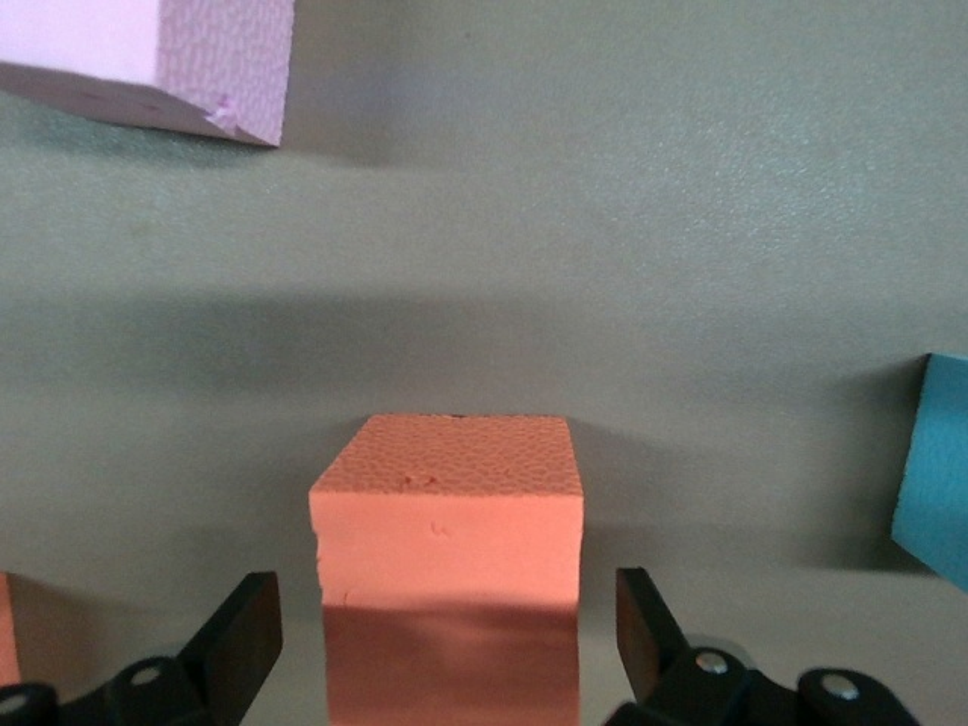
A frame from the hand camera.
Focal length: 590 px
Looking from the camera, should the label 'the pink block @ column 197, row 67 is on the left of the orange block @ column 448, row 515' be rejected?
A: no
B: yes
A
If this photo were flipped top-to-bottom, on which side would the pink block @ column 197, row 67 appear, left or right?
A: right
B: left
B
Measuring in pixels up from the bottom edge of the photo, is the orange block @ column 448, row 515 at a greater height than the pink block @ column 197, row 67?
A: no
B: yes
A
